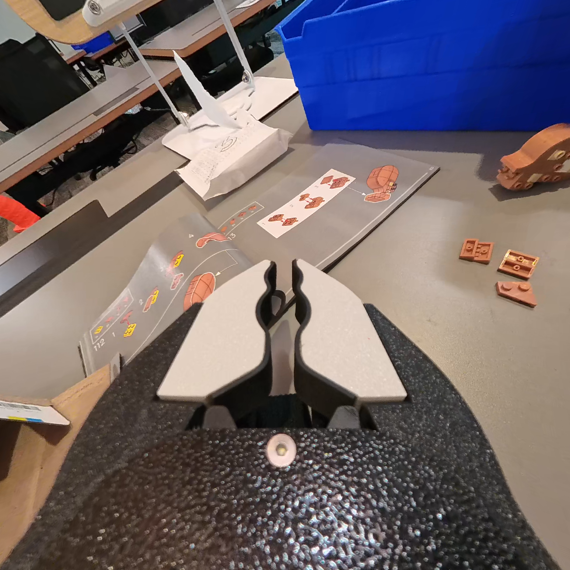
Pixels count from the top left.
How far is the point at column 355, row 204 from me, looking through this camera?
22.3 cm.

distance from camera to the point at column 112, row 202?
36.9 cm.

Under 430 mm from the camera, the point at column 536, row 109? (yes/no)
Yes.

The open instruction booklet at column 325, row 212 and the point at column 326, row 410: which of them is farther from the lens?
The open instruction booklet at column 325, row 212.

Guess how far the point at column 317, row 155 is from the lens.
28.2 cm.

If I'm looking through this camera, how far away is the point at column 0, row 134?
247.1 cm.

